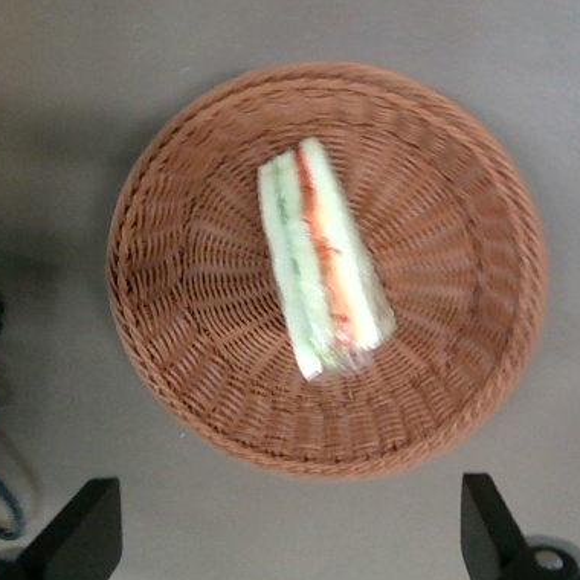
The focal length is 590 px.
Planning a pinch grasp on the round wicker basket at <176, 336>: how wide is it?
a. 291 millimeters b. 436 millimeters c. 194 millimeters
a. 291 millimeters
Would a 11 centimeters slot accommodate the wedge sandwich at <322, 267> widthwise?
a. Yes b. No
a. Yes
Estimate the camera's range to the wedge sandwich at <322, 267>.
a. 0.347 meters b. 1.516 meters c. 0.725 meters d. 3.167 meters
a. 0.347 meters
